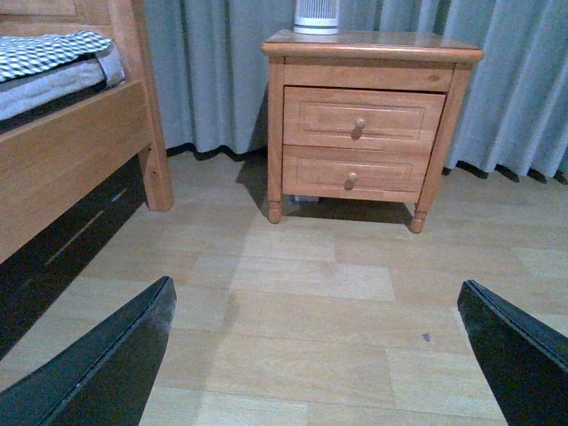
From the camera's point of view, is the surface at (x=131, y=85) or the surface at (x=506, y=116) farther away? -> the surface at (x=506, y=116)
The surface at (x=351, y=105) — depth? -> about 83.9 centimeters
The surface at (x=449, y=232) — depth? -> about 101.9 centimeters
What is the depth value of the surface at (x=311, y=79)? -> about 81.2 centimeters
